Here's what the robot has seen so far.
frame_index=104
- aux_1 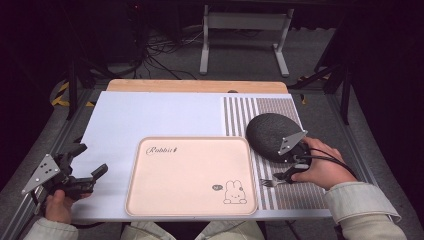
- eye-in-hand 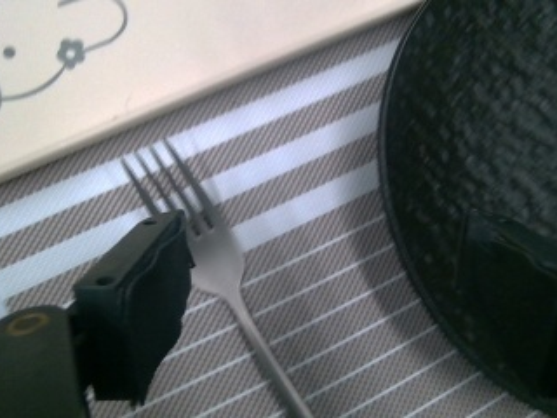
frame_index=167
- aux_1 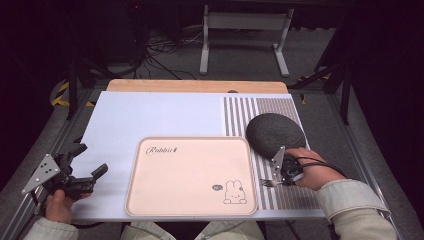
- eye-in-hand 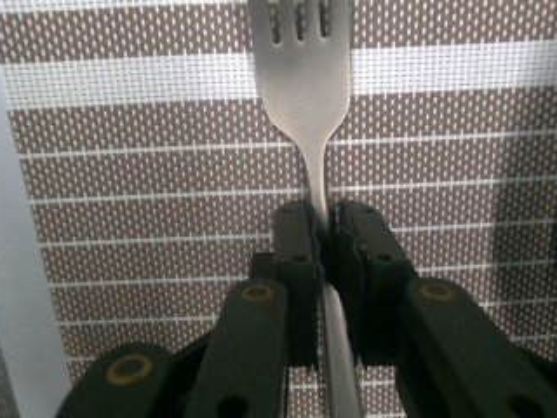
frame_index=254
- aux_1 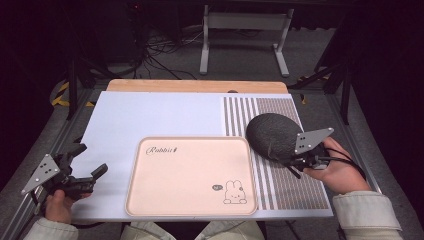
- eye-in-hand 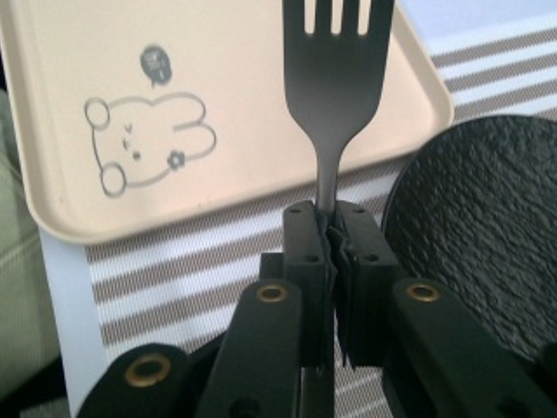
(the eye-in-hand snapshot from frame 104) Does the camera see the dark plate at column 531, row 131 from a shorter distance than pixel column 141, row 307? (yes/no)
no
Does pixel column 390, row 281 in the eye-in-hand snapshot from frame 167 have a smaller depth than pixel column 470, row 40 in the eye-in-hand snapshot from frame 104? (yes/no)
yes
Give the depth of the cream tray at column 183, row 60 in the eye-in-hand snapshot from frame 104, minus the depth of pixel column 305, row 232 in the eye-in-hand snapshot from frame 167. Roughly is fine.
0.08 metres
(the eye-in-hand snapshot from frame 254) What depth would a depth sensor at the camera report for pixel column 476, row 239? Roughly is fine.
0.23 metres
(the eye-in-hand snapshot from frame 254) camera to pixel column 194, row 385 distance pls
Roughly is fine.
0.06 metres
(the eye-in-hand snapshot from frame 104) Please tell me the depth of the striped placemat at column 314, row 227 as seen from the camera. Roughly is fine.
0.16 metres
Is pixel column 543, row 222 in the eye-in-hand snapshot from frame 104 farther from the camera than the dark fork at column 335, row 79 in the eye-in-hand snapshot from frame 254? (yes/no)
yes
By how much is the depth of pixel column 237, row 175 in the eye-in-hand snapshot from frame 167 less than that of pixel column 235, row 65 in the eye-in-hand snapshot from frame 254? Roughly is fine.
0.16 metres
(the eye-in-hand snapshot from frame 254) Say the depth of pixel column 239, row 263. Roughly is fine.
0.22 metres
